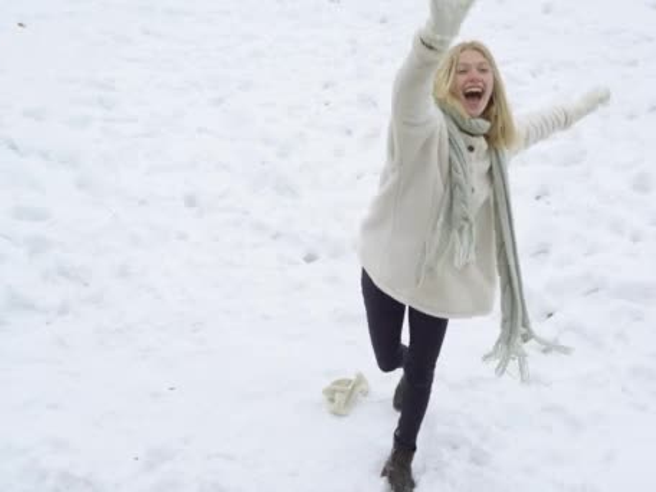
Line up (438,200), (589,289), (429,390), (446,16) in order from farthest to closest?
(589,289)
(429,390)
(438,200)
(446,16)

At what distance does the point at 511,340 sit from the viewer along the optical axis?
2415mm

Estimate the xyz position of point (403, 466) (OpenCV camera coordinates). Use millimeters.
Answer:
(322, 939, 2458)

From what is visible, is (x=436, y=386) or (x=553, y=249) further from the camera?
(x=553, y=249)

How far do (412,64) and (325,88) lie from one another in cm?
457

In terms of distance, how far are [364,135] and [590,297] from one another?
101 inches

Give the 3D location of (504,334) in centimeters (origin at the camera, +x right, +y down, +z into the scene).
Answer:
(75, 38, 243)

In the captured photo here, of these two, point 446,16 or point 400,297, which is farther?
point 400,297

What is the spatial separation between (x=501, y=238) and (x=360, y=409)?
120 cm

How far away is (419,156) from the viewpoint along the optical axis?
1.87 m

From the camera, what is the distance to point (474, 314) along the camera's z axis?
85.3 inches

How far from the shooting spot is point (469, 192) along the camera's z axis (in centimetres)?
194

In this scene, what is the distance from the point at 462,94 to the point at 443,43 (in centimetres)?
51

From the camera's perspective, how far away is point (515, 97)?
18.5ft

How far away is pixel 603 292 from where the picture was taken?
3.56m

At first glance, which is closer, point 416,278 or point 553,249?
point 416,278

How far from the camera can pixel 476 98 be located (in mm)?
1990

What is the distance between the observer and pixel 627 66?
5.95m

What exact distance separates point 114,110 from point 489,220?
160 inches

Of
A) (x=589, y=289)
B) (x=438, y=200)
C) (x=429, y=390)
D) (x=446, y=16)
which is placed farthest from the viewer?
(x=589, y=289)

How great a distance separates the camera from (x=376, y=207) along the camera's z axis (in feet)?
6.94

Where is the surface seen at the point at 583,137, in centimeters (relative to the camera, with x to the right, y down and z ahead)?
(223, -95, 494)

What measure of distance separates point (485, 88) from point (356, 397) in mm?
1678
